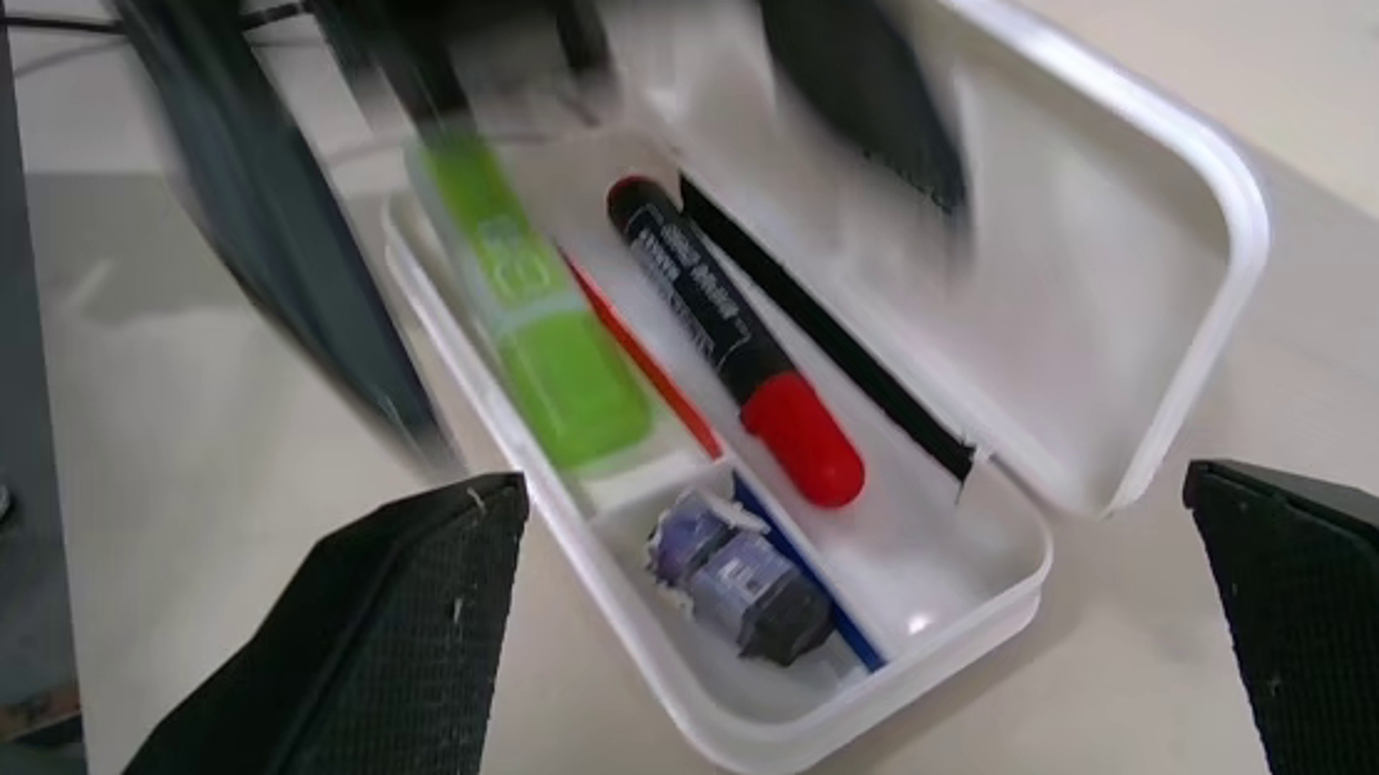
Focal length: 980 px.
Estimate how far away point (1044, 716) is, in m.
0.20
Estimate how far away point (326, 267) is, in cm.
12.6
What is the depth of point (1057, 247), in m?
0.21
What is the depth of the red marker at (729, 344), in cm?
24.5
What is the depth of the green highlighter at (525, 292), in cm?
25.0
